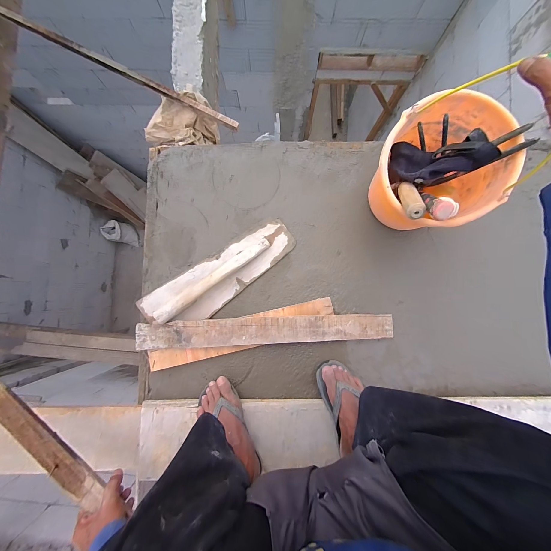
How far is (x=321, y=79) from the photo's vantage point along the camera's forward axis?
2.040 metres

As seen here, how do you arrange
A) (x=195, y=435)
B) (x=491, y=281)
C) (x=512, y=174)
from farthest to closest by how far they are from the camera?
(x=491, y=281)
(x=512, y=174)
(x=195, y=435)

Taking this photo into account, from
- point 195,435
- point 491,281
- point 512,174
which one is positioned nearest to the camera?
point 195,435

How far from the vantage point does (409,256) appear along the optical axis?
69.2 centimetres

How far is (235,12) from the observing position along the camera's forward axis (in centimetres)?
152.3

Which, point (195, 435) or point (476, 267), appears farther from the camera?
point (476, 267)

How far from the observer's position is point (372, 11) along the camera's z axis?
1532 mm

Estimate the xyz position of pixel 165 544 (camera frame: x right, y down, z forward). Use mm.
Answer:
(-98, 240, 207)

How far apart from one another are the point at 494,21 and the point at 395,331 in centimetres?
180.6

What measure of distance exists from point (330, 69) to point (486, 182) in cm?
207.4

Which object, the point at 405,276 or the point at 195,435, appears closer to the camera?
the point at 195,435

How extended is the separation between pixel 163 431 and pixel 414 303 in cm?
75.8

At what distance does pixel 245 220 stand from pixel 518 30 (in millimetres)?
1655

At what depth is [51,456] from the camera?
1.534 feet

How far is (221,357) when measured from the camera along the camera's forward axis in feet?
2.187

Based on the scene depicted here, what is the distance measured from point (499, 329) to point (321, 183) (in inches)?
23.28

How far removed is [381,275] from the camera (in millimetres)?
695

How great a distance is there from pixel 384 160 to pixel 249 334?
53.3cm

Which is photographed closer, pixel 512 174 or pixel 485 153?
pixel 485 153

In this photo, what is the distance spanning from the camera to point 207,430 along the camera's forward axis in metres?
0.441

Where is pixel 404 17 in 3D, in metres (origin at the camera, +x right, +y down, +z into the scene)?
(0.864, -1.726, 1.553)

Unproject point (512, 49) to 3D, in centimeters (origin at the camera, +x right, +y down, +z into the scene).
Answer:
(115.2, -110.1, 113.1)

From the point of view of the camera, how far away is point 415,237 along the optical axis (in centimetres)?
69.5
